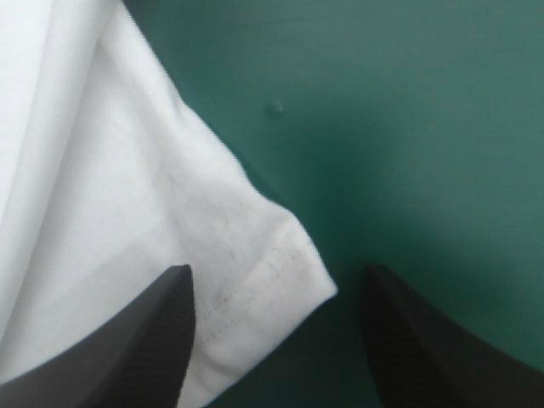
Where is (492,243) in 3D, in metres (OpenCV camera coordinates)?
(0.062, 0.017, 0.119)

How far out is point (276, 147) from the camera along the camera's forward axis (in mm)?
123

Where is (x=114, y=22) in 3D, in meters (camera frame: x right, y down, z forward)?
(-0.044, -0.045, 0.118)

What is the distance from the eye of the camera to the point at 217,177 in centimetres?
11.8

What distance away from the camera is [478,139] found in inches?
4.54

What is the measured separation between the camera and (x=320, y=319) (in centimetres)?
12.6

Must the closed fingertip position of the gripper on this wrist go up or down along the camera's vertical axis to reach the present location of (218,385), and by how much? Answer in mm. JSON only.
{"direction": "down", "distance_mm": 28}

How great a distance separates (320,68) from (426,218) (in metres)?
0.052

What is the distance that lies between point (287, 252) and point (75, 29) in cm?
8.4

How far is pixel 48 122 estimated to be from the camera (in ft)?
0.394

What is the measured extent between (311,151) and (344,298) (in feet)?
0.146

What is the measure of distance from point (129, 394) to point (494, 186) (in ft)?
0.336

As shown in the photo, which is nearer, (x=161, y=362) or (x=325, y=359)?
(x=161, y=362)

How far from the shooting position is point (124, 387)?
0.071 metres

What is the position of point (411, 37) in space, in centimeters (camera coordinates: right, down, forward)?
(3.8, -4.0, 11.5)

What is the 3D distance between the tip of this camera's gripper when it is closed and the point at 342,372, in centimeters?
3.2

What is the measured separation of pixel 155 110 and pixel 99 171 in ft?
0.088

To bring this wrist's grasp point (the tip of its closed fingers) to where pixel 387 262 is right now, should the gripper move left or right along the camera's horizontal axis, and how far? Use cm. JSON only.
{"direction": "right", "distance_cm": 3.2}

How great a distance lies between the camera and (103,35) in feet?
0.391

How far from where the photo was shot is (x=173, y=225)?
0.411 feet

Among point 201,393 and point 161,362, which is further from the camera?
point 201,393

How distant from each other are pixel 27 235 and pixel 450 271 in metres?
0.126

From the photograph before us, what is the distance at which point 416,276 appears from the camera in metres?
0.122

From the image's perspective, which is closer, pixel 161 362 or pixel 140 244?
pixel 161 362

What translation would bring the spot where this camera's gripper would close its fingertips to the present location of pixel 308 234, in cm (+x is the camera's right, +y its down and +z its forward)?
(1.0, -1.7, 0.2)
